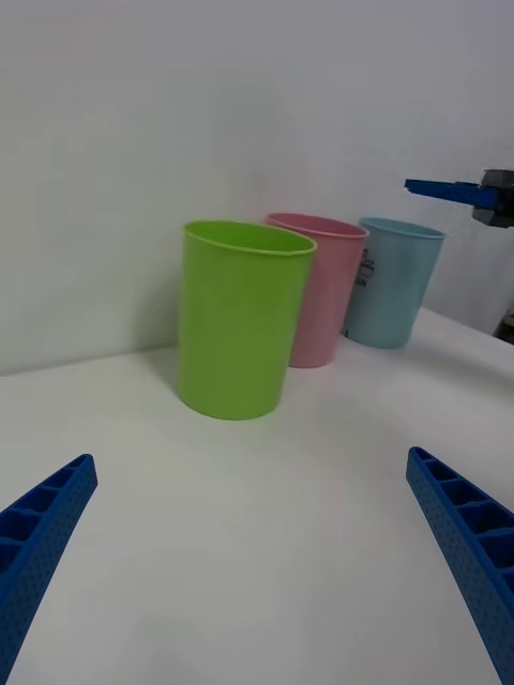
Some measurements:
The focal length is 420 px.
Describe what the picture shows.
Three open bins in different colours stand in a row on a white surface beside a pale wall, with blue gripper fingers at the edges of the view.
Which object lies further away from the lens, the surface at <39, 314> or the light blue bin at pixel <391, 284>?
light blue bin at pixel <391, 284>
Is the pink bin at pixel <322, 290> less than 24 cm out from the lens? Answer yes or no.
No
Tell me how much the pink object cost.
I can't tell its price from a photo.
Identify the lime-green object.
A small open bin
